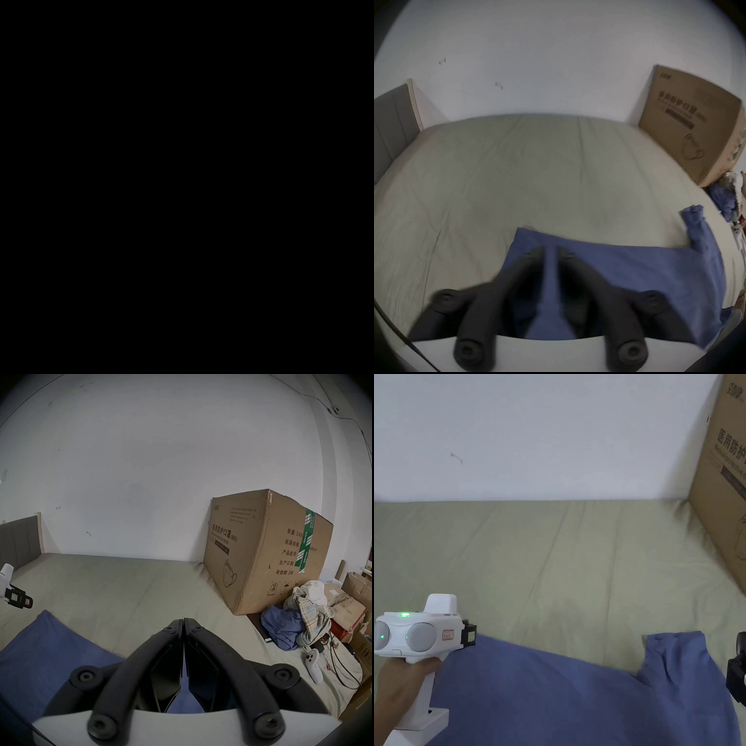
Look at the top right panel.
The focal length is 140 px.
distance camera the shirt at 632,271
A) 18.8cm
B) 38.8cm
A)
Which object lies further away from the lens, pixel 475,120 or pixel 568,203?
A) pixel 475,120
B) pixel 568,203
A)
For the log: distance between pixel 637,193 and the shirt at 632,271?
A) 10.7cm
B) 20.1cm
B)
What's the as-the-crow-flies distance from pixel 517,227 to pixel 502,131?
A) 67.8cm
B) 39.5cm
B)
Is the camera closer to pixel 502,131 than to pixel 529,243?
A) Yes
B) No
B)
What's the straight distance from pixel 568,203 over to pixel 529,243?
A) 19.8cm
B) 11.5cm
B)
